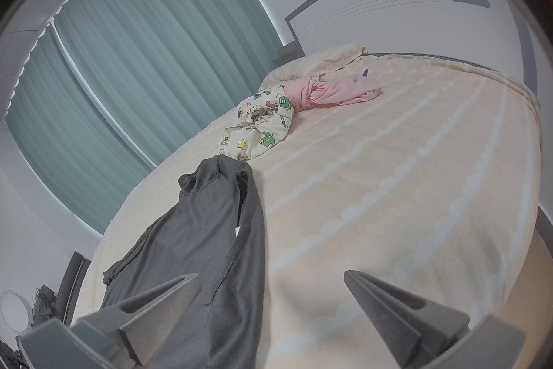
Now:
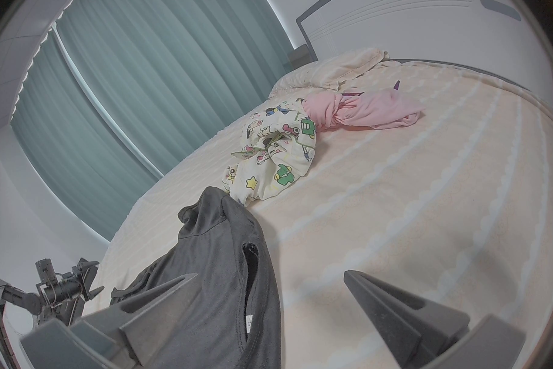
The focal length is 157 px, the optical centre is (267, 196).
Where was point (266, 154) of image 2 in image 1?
[253, 126]
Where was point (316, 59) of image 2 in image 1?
[303, 55]
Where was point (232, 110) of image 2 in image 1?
[224, 103]
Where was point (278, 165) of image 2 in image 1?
[262, 133]
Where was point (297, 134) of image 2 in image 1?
[277, 108]
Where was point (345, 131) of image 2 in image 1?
[317, 109]
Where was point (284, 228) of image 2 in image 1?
[266, 171]
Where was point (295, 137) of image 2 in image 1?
[275, 111]
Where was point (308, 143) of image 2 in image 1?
[285, 113]
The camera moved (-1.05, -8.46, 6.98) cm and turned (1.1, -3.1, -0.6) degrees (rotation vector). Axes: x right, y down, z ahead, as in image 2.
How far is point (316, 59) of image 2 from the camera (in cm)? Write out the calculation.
Match in image 1: (303, 55)
Lens distortion: too large to triangulate
Depth: about 93.1 cm
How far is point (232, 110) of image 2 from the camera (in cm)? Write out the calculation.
Match in image 1: (224, 103)
Lens distortion: too large to triangulate
Depth: about 133.8 cm
